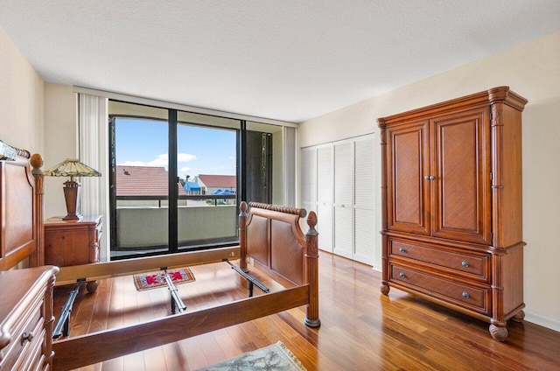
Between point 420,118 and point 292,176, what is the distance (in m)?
2.98

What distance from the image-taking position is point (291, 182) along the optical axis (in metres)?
5.23

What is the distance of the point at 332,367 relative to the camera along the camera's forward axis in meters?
1.72

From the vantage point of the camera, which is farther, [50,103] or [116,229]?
[116,229]

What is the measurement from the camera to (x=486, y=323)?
2227 mm

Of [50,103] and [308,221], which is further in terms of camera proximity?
[50,103]

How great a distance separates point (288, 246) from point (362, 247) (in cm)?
191

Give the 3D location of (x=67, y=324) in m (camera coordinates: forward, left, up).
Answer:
(2.07, 1.64, -1.07)

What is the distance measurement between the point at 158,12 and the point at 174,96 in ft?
6.10

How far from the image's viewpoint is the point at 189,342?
200cm

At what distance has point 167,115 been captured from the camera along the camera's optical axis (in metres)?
4.13

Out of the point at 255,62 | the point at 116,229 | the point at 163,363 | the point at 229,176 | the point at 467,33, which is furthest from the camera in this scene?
the point at 229,176

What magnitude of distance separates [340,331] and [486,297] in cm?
115

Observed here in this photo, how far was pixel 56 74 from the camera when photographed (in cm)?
296

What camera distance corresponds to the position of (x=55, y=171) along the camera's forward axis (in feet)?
8.67

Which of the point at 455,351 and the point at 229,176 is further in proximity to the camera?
the point at 229,176

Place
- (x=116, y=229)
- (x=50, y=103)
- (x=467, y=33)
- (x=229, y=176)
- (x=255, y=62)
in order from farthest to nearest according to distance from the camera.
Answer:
(x=229, y=176), (x=116, y=229), (x=50, y=103), (x=255, y=62), (x=467, y=33)

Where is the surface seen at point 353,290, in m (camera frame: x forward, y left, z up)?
(2.95, -0.80, -1.16)

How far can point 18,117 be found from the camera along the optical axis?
2.51m

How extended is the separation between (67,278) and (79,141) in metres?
1.74

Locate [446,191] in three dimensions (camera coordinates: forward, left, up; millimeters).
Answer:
(2342, -1453, -50)

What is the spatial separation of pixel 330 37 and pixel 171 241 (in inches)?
137

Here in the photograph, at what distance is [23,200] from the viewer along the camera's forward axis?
2.09 meters
